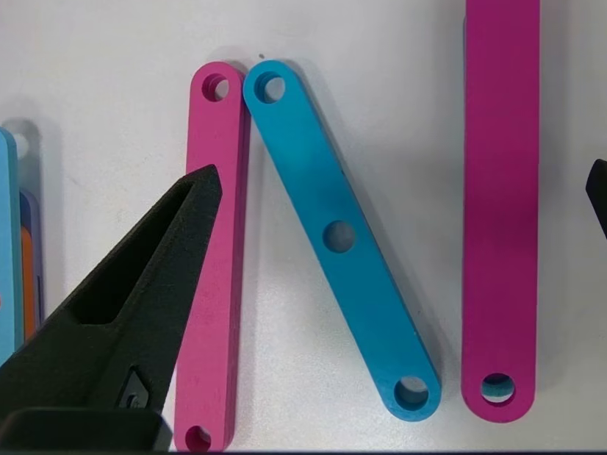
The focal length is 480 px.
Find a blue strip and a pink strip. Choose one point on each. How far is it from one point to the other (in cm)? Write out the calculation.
Blue strip: pixel (355, 269), depth: about 14.2 cm
Pink strip: pixel (502, 15), depth: about 13.0 cm
Gap across the image: about 8.1 cm
Depth gap = 14.2 - 13.0 = 1.2 cm
Distance = sqrt(gap across the image^2 + depth gap^2) = sqrt(8.1^2 + 1.2^2) = 8.2 cm
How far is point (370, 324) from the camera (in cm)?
14.1
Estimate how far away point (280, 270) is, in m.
0.15
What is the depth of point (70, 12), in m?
0.17
